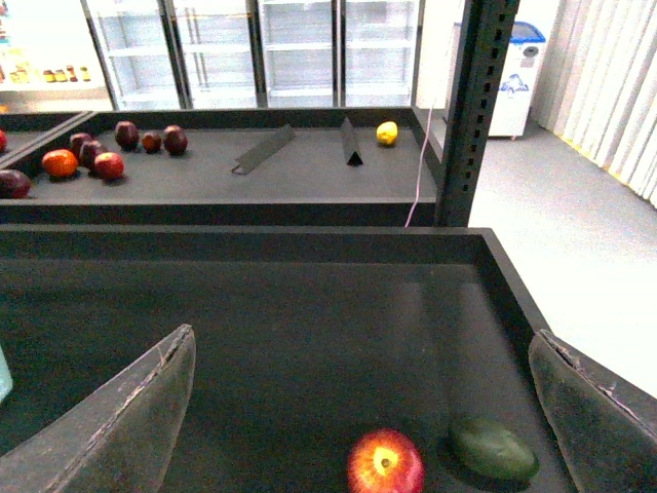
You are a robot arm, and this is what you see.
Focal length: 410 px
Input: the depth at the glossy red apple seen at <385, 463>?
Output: 0.409 metres
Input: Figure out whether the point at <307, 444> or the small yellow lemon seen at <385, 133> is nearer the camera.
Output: the point at <307, 444>
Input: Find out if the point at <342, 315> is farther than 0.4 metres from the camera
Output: yep
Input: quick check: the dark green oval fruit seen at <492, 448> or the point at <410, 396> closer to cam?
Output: the dark green oval fruit seen at <492, 448>
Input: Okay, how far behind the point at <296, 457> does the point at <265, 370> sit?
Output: 0.113 metres
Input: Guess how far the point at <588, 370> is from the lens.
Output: 0.082 metres
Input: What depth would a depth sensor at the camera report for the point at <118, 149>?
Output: 1.370 metres
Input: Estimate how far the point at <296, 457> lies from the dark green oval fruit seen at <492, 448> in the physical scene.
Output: 0.222 metres
